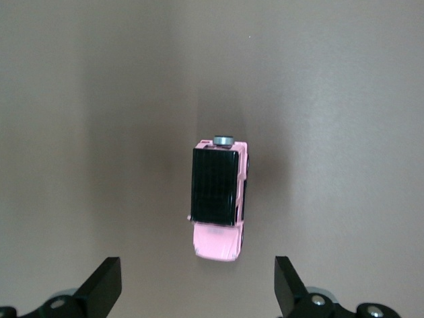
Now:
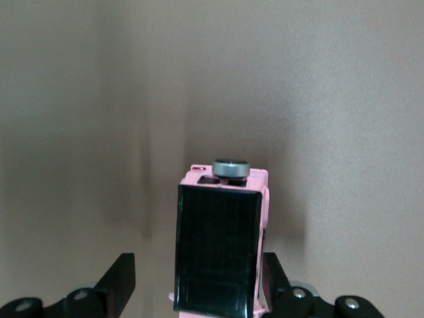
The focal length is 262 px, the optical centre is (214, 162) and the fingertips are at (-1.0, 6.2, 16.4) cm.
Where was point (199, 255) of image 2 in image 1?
[204, 187]
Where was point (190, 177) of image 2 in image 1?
[199, 145]
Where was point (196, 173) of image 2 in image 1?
[203, 143]
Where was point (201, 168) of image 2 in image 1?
[206, 141]
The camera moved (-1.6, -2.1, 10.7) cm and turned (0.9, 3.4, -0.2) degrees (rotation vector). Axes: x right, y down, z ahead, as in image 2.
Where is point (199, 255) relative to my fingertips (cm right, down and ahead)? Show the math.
In image 1: (204, 187)
Lens distortion: small
Corrected for the turn = (204, 187) rotated by (-0.9, -3.4, 0.2) degrees = (188, 191)
Parallax in y = 191 − 255 = -64 px
Pixels from centre = 191 − 162 = 29 px
Depth = (focal length × move down − pixels from centre × move ahead) / parallax = (262 × (-2.1) − 29 × 10.7) / (-64) = (-550.2 − 310.3) / (-64) = -860.5 / (-64) = 13.4 cm
Right of the camera = (x − centre x) × depth / focal length = (199 − 214) × 13.4 / 262 = -0.8 cm
Down from the camera = (y − centre y) × depth / focal length = (255 − 162) × 13.4 / 262 = 4.8 cm
Offset = (right, down, depth) − fingertips = (-0.8, 4.8, 13.4) − (-1.0, 6.2, 16.4) = (0.2, -1.4, -3.0) cm
Would closing now pinch that exact spot? maybe
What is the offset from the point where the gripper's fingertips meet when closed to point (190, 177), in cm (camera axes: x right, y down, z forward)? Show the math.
In image 1: (199, 145)
Lens distortion: small
Corrected for the turn = (199, 145) rotated by (-0.9, -3.4, 0.2) degrees = (183, 149)
Parallax in y = 149 − 177 = -28 px
Pixels from centre = 149 − 162 = -13 px
Depth = (focal length × move down − pixels from centre × move ahead) / parallax = (262 × (-2.1) − (-13) × 10.7) / (-28) = (-550.2 − (-139.1)) / (-28) = -411.1 / (-28) = 14.7 cm
Right of the camera = (x − centre x) × depth / focal length = (190 − 214) × 14.7 / 262 = -1.3 cm
Down from the camera = (y − centre y) × depth / focal length = (177 − 162) × 14.7 / 262 = 0.8 cm
Offset = (right, down, depth) − fingertips = (-1.3, 0.8, 14.7) − (-1.0, 6.2, 16.4) = (-0.3, -5.4, -1.7) cm
Would closing now pinch that exact spot? no
